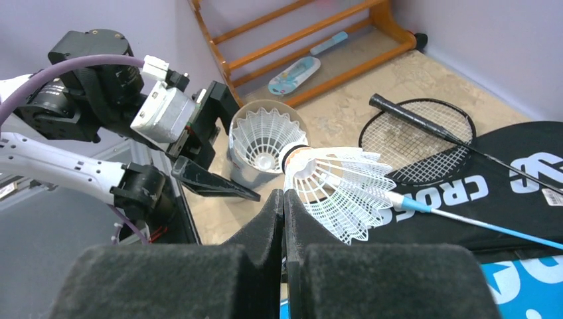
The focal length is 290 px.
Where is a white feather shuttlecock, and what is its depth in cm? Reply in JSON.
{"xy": [266, 131], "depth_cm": 25.1}
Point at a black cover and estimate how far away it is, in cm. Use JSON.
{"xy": [520, 212], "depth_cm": 46.8}
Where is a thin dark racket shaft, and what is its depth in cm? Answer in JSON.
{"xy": [384, 104], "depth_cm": 62.0}
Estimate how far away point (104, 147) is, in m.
0.770
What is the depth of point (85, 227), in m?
0.635
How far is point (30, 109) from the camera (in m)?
0.311
